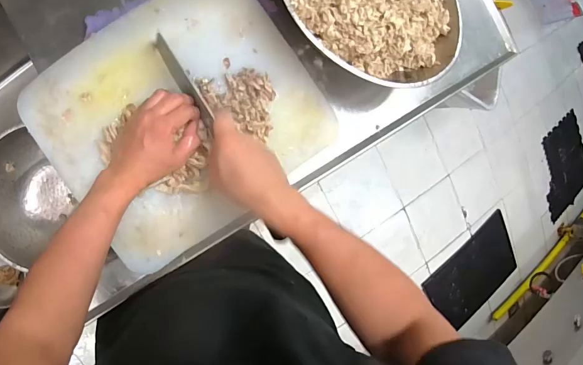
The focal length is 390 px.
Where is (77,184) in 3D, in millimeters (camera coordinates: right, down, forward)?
(-298, -4, 483)

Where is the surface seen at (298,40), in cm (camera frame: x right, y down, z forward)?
(1.7, -23.5, 61.2)

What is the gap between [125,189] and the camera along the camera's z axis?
1.441 feet

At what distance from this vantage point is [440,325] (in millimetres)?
363

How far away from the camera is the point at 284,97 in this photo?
583mm

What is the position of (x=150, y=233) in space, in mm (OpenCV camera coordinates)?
(-200, 71, 522)

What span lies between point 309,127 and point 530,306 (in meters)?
2.221

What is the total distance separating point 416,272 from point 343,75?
1.293 metres

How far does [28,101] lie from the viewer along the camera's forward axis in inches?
17.88

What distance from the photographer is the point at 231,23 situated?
0.547m

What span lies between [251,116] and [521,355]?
1.406m

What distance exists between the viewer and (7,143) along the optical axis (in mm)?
686

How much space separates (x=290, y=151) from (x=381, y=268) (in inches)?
9.80

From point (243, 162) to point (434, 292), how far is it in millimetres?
1548

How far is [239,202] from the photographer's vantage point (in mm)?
452

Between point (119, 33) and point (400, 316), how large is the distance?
525 mm

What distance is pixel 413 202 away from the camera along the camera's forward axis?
5.387ft

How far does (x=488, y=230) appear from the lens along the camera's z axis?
1.816m
